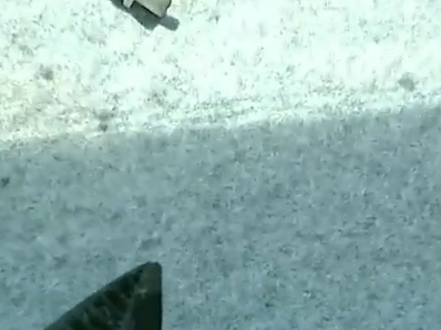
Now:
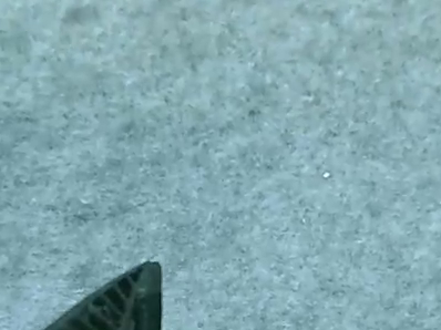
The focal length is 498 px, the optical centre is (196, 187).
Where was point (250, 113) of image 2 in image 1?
[266, 304]
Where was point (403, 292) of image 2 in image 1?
out of view
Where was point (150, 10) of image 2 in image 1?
[195, 237]
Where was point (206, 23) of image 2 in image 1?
[234, 244]
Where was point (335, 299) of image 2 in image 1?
out of view
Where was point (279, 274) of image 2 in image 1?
out of view
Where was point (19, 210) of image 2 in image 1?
out of view
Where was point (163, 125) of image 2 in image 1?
[205, 314]
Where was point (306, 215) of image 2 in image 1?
out of view
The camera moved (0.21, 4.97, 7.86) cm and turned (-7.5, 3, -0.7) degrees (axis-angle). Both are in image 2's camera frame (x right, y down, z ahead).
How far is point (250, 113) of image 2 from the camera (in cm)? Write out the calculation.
In image 1: (266, 304)
Lens distortion: small
Corrected for the turn = (266, 304) rotated by (7.5, -3, 0.7) degrees = (237, 237)
Shift in y = 237 - 113 = 124 px
Pixels from centre = 237 - 187 = 50 px
Depth = (focal length × move down - pixels from centre × move ahead) / shift = (498 × 4.97 - 50 × 7.86) / 124 = (2475.06 - 393) / 124 = 2082.06 / 124 = 16.8 cm
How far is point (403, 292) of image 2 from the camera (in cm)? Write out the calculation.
In image 1: out of view, so can't triangulate
Estimated depth ≈ 18.1 cm
